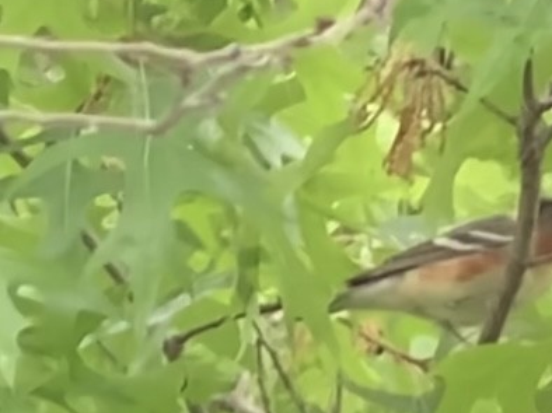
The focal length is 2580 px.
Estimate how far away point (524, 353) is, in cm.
105.4
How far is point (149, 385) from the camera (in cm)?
107.4
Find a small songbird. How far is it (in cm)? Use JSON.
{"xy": [465, 268], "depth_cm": 146.3}
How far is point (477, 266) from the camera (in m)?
1.477
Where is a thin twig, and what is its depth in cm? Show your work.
Location: (524, 209)
Endpoints: (496, 340), (530, 58)
Span in the image = √((530 − 496)² + (340 − 58)²) = 284 px
True span ≈ 11.5 cm
Distance from the camera = focal length × true span / span in the image = 2580 × 11.5 / 284 = 104.5 cm
